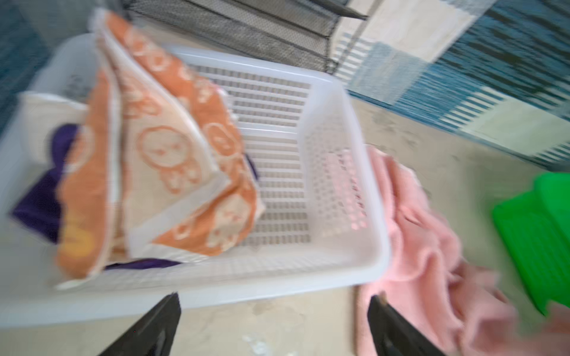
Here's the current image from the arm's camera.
Operator: Which side of the frame, right or left, is free of the pink towel at pixel (442, 293)?
Robot: Left.
Operator: Would cropping away the left half of this picture keep the part of the pink towel at pixel (442, 293) in view?
Robot: Yes.
